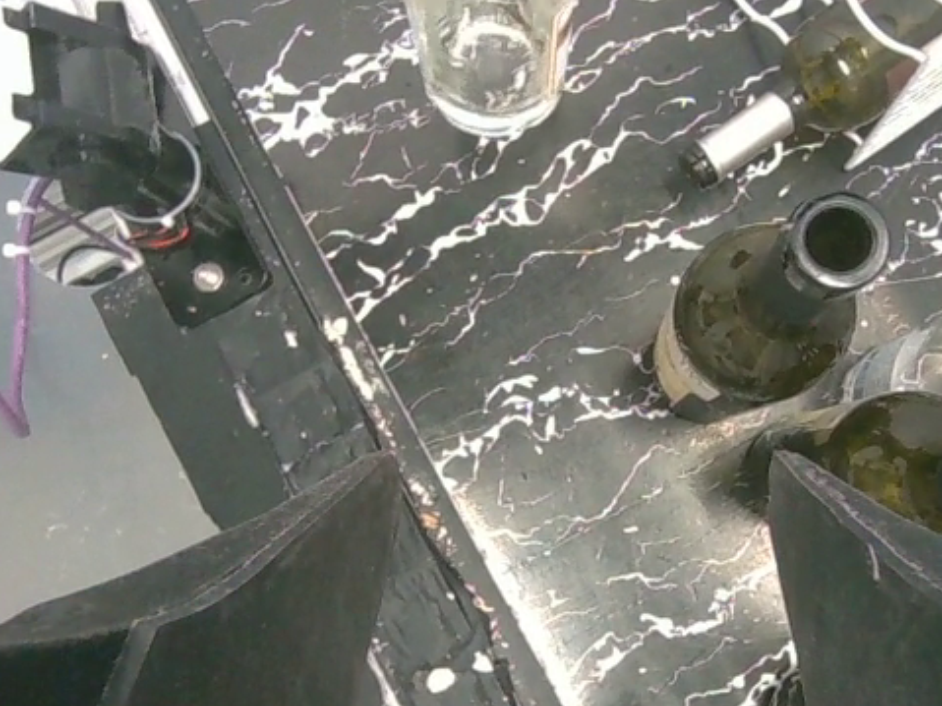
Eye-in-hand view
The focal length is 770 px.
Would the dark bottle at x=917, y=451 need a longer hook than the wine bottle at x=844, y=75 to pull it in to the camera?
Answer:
No.
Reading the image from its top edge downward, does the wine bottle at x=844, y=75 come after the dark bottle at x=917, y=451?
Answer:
No.
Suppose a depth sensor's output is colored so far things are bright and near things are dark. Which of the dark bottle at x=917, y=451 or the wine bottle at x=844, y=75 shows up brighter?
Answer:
The wine bottle.
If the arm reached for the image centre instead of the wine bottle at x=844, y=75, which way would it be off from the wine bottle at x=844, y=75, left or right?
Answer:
Left.
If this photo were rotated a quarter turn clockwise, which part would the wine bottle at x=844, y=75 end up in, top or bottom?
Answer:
Bottom.
